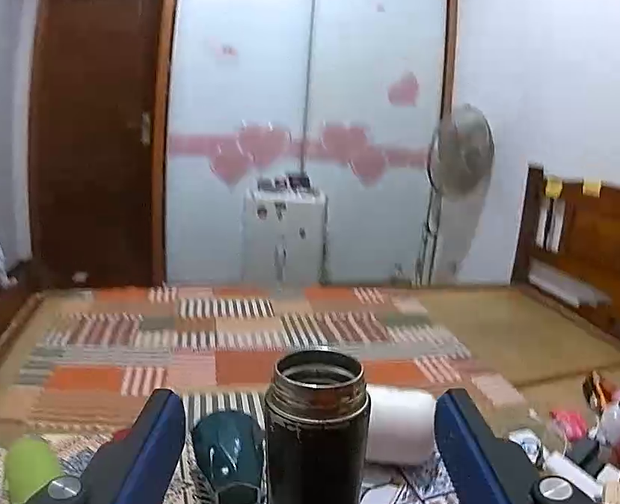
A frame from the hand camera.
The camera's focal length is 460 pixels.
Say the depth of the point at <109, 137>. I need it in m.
2.64 m
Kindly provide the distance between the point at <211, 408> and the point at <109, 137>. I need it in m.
2.31 m
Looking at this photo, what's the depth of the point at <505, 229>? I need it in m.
2.04 m
